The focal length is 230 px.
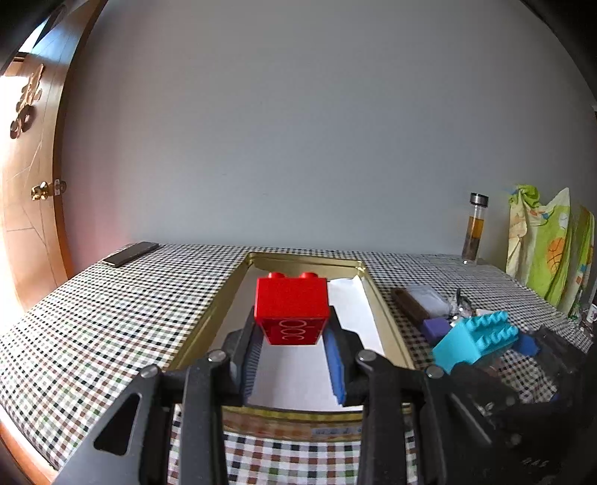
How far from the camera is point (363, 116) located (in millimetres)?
481

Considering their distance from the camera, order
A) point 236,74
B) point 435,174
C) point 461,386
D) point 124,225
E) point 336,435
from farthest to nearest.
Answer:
1. point 124,225
2. point 435,174
3. point 236,74
4. point 336,435
5. point 461,386

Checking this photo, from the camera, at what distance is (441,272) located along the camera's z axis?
1.556 ft

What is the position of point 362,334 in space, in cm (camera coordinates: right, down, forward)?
(8.6, 9.8, 25.9)

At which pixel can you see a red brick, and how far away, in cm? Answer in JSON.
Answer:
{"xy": [292, 308], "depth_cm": 9.2}

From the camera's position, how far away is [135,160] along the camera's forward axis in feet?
1.668

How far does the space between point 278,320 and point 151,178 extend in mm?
634

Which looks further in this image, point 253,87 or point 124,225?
point 124,225

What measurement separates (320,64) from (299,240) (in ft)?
1.576

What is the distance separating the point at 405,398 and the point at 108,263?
1.862 ft

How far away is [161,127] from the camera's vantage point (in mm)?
482

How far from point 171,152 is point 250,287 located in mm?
448

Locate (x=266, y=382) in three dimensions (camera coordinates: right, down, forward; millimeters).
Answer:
(-24, 118, 185)

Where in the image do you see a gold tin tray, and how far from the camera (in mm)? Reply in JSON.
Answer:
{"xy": [388, 328], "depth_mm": 221}

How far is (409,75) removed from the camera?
42.7 cm

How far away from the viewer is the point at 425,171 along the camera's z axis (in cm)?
52.4

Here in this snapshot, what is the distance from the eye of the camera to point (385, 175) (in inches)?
20.95

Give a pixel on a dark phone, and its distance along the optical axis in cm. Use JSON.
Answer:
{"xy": [131, 254], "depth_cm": 45.2}

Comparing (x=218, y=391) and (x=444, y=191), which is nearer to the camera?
(x=218, y=391)

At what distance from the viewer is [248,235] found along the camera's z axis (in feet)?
1.921
